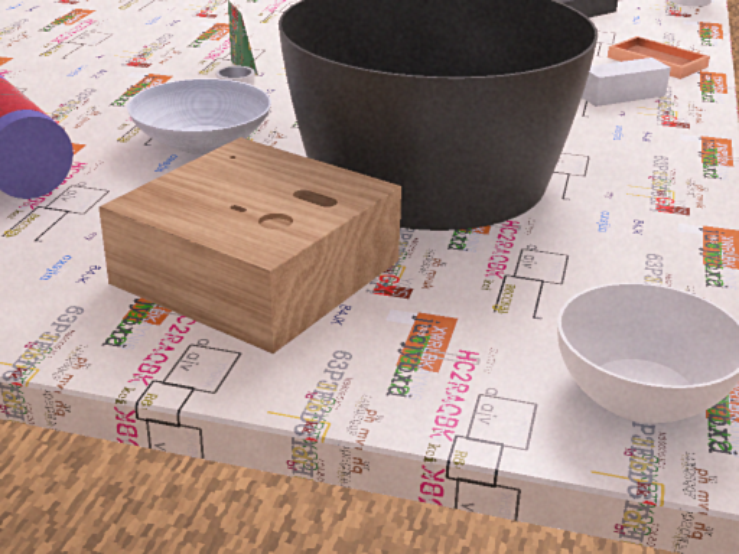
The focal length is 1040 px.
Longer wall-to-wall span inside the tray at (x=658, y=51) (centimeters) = 7.5
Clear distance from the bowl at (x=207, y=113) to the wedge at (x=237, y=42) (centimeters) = 9.7
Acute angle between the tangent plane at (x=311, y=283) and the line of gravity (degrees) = 0
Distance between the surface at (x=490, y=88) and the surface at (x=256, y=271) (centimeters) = 19.0
